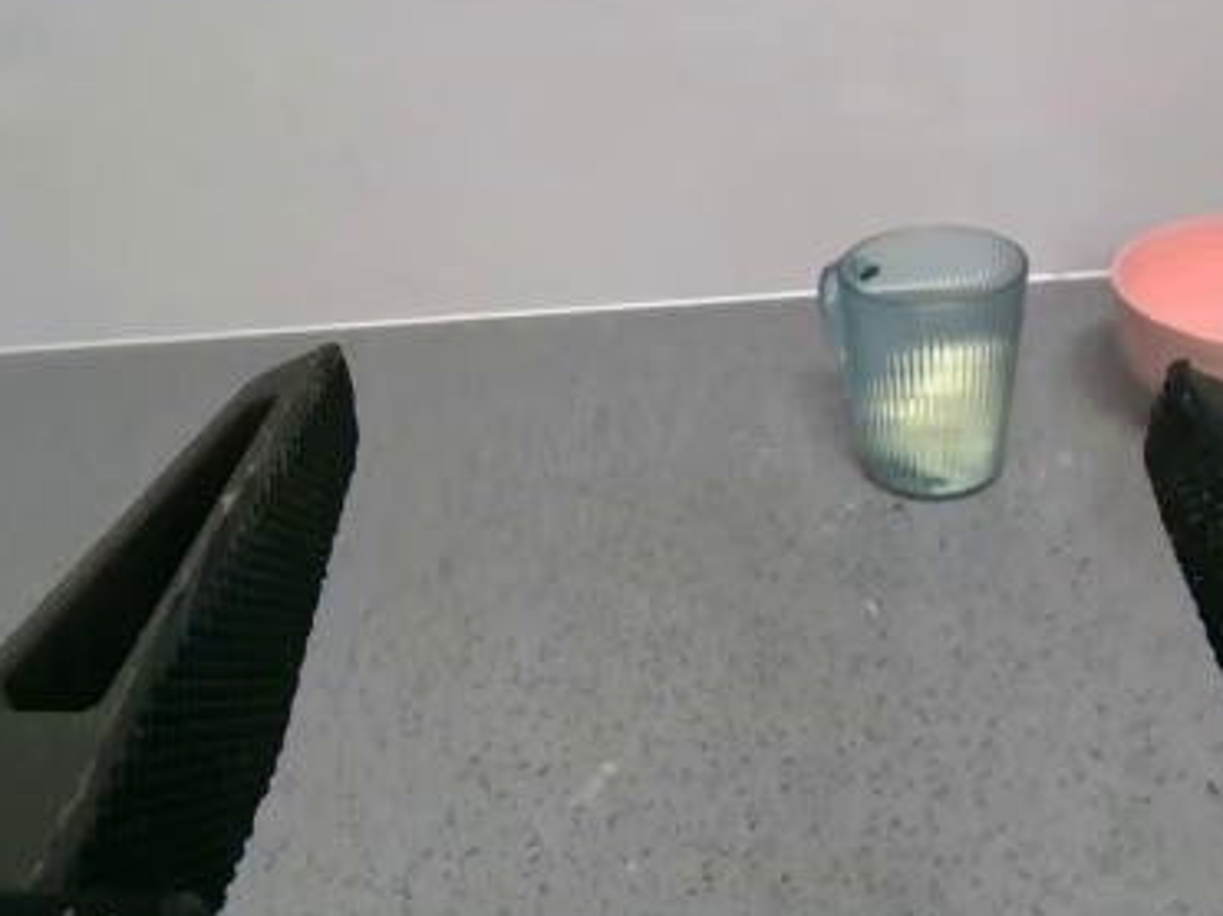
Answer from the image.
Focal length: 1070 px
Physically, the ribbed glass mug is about 12.8 centimeters in length.
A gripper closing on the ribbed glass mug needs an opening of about 7.6 centimeters.
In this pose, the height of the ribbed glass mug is 11.0 centimeters.
